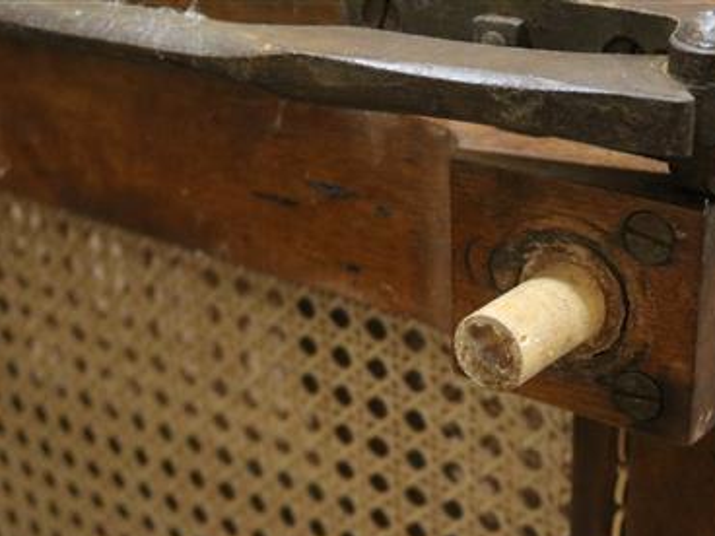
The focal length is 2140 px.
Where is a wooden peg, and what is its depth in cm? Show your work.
Position in the image: (531, 327)
Edge pixels: (463, 369), (599, 284)
Size in pixels = √((599 - 463)² + (369 - 284)²) = 160 px
Real size ≈ 4.3 cm
Distance = focal length × real size / size in pixels = 2140 × 4.3 / 160 = 57.5 cm
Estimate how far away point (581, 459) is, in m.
0.70
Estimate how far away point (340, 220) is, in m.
0.70
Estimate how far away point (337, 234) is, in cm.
70.3
